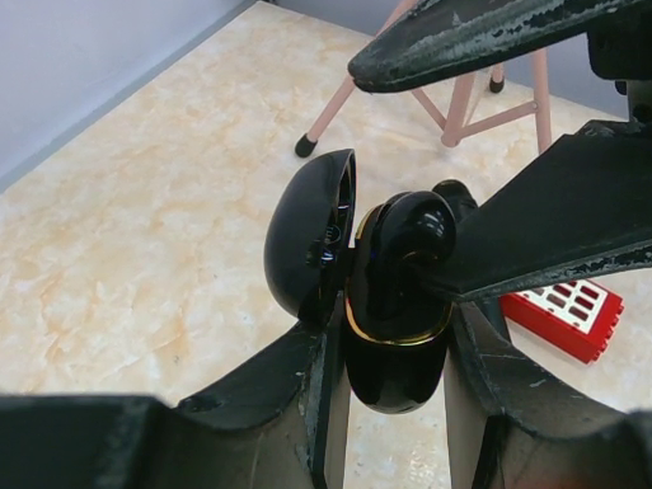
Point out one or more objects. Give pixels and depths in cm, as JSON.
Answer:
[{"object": "black charging case", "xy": [397, 366], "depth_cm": 10.8}, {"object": "black earbud", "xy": [413, 230], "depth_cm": 10.2}]

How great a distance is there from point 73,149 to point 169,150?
0.102m

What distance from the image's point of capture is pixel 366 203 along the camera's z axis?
590 millimetres

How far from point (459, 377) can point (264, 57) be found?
0.731 m

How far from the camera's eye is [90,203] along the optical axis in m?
0.584

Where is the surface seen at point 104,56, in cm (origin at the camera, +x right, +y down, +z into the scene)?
(-26.4, -22.7, 69.1)

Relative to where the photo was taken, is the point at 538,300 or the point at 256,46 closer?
the point at 538,300

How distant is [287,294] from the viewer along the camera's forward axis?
10.5 cm

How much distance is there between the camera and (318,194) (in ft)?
0.380

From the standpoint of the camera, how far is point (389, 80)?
0.084 meters

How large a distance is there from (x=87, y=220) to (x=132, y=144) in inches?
4.55

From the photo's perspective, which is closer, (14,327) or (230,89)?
(14,327)

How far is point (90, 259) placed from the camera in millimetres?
540

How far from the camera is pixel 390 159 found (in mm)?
636

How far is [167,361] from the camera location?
0.473 meters

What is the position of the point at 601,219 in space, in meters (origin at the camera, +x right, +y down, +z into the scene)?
(0.054, -0.005, 0.102)

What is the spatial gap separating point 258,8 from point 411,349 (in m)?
0.845

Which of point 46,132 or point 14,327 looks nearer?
point 14,327
